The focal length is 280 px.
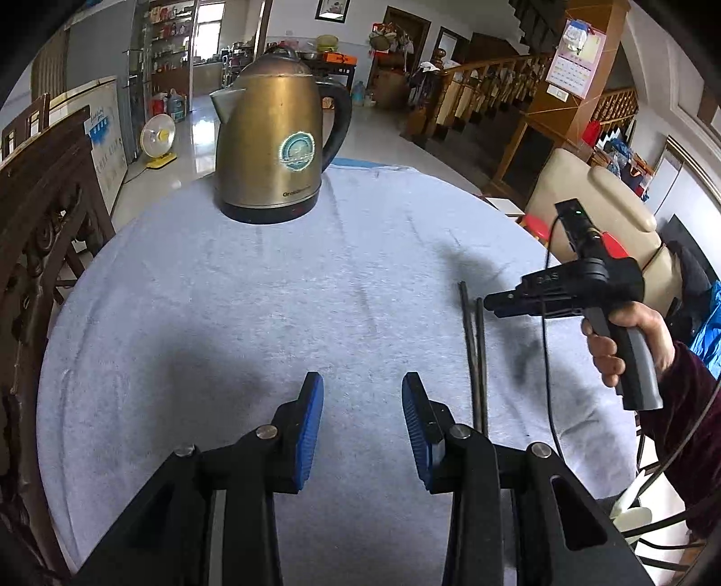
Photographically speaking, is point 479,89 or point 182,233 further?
point 479,89

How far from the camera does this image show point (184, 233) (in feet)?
1.007

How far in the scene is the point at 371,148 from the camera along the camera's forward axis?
2.292 metres

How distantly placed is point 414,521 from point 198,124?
363.5 centimetres

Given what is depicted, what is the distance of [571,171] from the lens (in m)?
1.216

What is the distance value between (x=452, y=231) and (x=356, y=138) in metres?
2.564

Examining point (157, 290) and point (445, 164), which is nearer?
point (157, 290)

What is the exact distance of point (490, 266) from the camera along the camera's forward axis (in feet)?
1.283

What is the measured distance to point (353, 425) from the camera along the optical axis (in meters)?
0.213

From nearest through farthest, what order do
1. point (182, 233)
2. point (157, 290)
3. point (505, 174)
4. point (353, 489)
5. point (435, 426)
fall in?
point (435, 426) → point (353, 489) → point (157, 290) → point (182, 233) → point (505, 174)

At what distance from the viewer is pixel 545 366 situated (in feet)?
0.934

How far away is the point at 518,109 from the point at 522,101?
0.651 ft

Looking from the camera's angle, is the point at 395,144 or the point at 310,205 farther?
the point at 395,144

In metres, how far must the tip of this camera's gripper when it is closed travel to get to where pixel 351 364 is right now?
0.119

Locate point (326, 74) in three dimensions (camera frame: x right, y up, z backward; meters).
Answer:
(-0.468, 3.276, -2.797)

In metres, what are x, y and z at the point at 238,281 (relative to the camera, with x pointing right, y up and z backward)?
(-0.130, 0.030, -0.278)

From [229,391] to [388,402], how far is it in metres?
0.137

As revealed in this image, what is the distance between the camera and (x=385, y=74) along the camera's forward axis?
3.304m

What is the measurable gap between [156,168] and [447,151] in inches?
106.29

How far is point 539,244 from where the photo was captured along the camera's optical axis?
497 mm

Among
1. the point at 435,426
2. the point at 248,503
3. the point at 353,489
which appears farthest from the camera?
the point at 353,489

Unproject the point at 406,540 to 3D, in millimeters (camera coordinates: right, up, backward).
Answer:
(37, -182, -159)

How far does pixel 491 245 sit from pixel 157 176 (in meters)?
2.195

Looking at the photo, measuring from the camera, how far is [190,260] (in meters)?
0.282

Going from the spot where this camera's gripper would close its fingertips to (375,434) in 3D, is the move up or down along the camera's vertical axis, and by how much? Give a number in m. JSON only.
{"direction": "down", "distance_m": 0.069}

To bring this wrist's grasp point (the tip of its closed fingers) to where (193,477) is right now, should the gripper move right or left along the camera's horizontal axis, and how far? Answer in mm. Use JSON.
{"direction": "left", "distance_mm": 46}

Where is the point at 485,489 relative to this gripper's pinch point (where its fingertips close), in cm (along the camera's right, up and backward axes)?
(3.2, -1.0, 7.7)
